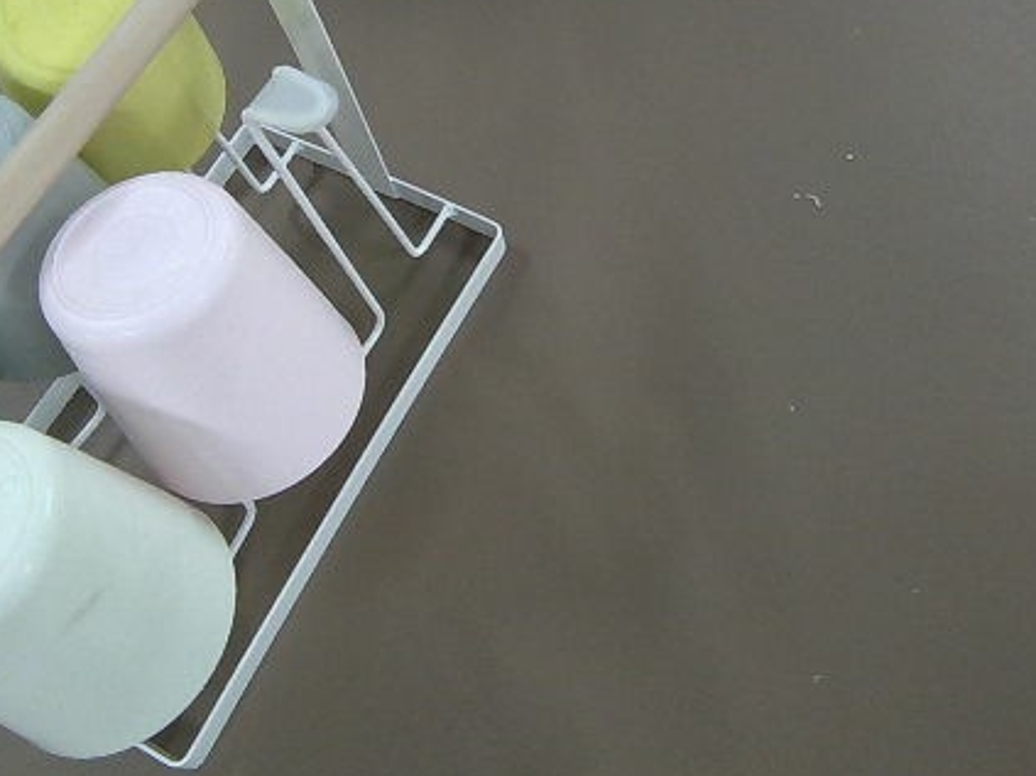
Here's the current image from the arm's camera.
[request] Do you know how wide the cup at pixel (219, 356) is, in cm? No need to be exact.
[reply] 6 cm
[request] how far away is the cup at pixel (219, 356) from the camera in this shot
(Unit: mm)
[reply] 300 mm
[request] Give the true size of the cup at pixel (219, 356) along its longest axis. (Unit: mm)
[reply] 100 mm
